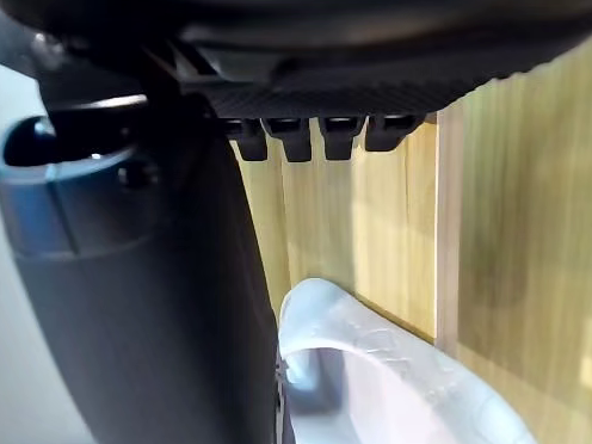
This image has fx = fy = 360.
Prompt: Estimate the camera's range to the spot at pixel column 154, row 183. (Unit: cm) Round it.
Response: 5 cm

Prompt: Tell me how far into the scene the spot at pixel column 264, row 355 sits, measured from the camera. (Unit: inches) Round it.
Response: 3 in

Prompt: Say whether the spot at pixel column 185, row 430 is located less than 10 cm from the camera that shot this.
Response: Yes

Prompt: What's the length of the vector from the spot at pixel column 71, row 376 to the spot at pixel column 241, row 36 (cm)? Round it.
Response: 6 cm

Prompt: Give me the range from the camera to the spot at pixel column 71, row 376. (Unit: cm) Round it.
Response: 6 cm

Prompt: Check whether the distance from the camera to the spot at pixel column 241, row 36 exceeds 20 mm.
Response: Yes

